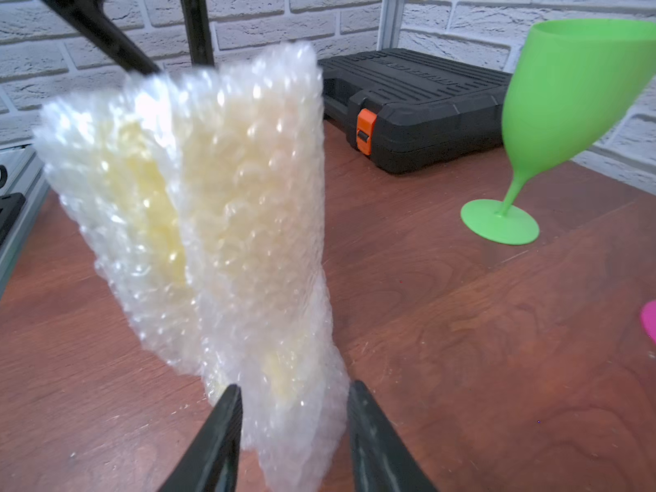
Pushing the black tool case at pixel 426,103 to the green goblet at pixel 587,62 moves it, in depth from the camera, closer
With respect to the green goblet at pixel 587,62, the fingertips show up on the left side of the frame.
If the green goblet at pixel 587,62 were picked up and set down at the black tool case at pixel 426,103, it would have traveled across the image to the left.
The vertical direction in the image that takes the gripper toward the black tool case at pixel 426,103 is up.
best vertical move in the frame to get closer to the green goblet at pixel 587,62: up
